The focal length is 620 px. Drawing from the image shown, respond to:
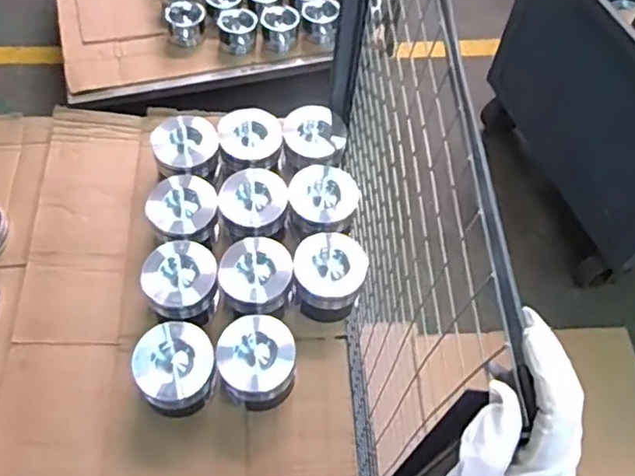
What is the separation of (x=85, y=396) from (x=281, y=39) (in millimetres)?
1285

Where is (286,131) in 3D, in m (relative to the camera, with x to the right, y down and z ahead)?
(-0.057, -0.194, 1.101)

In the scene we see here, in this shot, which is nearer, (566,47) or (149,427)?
(149,427)

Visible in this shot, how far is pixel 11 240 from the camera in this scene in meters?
1.062

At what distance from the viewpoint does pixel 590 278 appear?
1688 millimetres

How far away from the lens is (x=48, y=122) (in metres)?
1.162

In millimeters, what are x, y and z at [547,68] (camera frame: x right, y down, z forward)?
(612, -456, 1656)

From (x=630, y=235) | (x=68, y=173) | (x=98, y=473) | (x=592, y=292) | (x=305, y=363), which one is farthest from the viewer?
(x=592, y=292)

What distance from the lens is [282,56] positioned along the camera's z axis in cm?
192.2

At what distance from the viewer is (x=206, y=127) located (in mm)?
1095

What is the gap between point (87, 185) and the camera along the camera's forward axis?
1.119 metres

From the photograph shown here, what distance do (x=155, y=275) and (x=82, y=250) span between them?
0.198 metres

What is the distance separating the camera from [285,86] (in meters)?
1.994

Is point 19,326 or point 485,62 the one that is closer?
point 19,326

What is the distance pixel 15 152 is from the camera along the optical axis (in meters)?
1.142

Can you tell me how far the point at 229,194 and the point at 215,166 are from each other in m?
0.100

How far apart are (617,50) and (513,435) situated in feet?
4.237

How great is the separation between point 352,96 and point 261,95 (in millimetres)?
970

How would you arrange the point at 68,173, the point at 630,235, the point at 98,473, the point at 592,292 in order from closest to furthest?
1. the point at 98,473
2. the point at 68,173
3. the point at 630,235
4. the point at 592,292

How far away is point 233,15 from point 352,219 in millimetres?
1071

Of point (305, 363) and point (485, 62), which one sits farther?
point (485, 62)

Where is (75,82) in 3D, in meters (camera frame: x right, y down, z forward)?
(-0.726, -0.468, 1.811)

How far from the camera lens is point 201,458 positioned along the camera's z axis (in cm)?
91.6
